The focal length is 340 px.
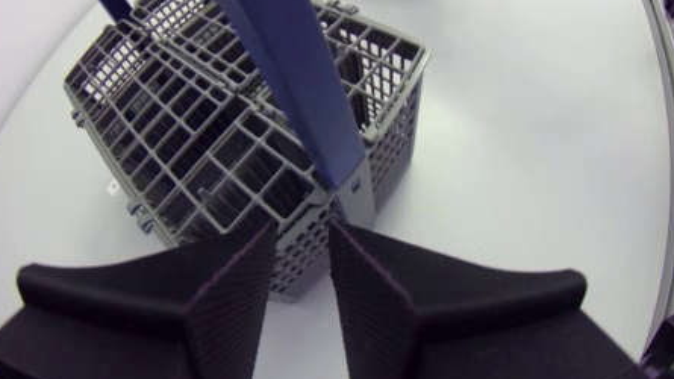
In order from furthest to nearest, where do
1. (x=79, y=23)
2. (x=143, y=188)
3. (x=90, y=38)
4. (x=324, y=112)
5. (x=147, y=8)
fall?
(x=79, y=23)
(x=90, y=38)
(x=147, y=8)
(x=143, y=188)
(x=324, y=112)

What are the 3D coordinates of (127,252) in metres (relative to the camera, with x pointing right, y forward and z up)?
(-0.185, 0.266, -0.063)

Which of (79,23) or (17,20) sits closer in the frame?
(17,20)

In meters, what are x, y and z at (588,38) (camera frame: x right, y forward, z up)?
(0.283, 0.276, 0.148)

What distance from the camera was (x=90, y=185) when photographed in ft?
0.982

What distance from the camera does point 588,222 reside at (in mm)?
219

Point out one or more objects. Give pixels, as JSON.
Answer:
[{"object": "cutlery basket", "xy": [211, 132]}]

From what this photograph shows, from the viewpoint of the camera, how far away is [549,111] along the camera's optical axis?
0.842ft

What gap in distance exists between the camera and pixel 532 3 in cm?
30.2

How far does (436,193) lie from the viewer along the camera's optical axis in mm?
249

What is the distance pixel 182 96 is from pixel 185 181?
0.053m

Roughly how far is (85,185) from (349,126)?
330 millimetres

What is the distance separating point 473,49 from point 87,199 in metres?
0.421

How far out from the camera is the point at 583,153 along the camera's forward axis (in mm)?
238

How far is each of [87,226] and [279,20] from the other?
0.329m

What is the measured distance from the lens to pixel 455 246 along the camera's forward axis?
0.233m

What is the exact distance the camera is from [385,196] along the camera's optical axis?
25.0 centimetres

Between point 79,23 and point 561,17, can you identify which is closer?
point 561,17
